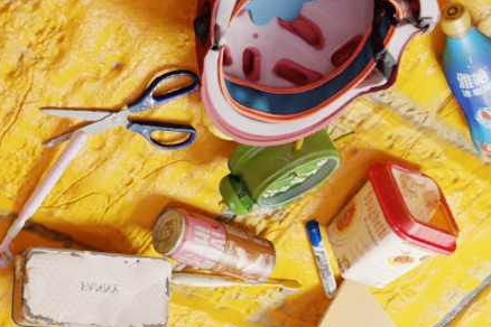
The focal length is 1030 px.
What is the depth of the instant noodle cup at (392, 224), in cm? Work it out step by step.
Edge pixels: (330, 248), (443, 192)
Physical span ≈ 15.0 cm
Apparent span = sqrt((443 - 330)^2 + (248 - 192)^2) = 126 px
Depth = focal length * physical span / apparent span = 1030 * 15.0 / 126 = 122.6 cm
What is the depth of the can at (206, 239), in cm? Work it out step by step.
Edge pixels: (153, 227), (274, 270)
Physical span ≈ 14.6 cm
Apparent span = sqrt((274 - 153)^2 + (270 - 227)^2) = 128 px
Depth = focal length * physical span / apparent span = 1030 * 14.6 / 128 = 117.5 cm
